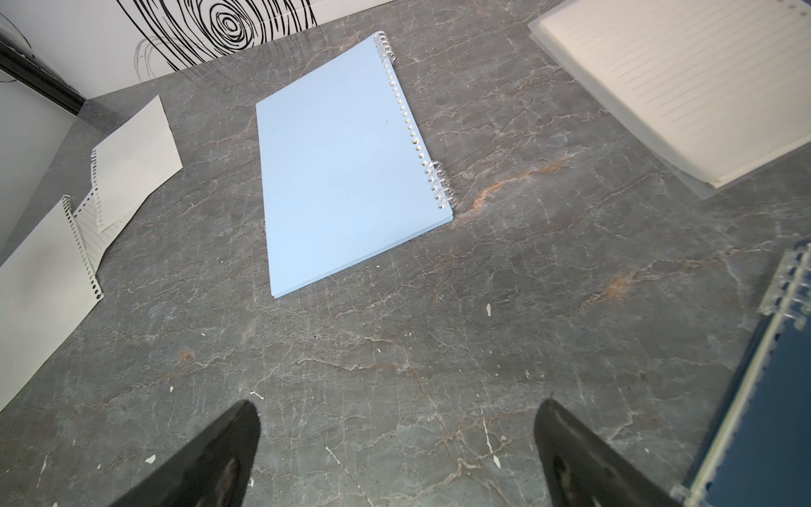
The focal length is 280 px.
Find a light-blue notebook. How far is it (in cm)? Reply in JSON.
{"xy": [356, 192], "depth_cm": 28.6}
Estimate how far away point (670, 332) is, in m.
0.176
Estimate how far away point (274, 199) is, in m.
0.315
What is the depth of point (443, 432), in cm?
19.4
